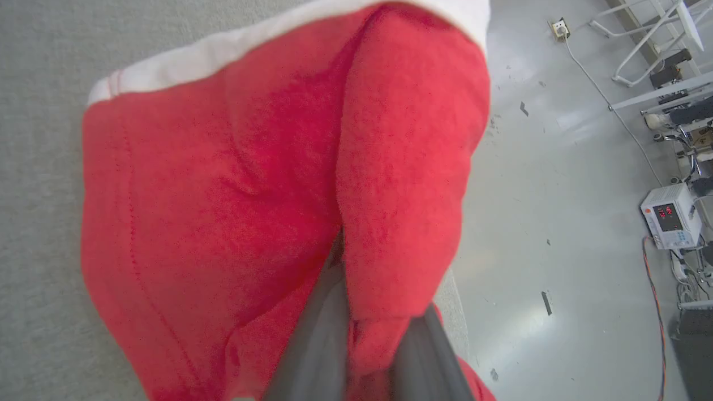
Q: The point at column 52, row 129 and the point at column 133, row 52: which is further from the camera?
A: point at column 133, row 52
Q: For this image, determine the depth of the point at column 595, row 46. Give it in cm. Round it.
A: 190
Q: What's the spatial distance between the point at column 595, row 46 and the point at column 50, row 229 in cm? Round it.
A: 279
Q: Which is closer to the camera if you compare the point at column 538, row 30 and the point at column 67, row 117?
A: point at column 67, row 117
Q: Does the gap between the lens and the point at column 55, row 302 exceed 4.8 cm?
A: yep
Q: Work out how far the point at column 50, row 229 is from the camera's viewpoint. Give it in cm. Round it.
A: 11
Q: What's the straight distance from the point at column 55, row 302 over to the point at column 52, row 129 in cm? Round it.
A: 7
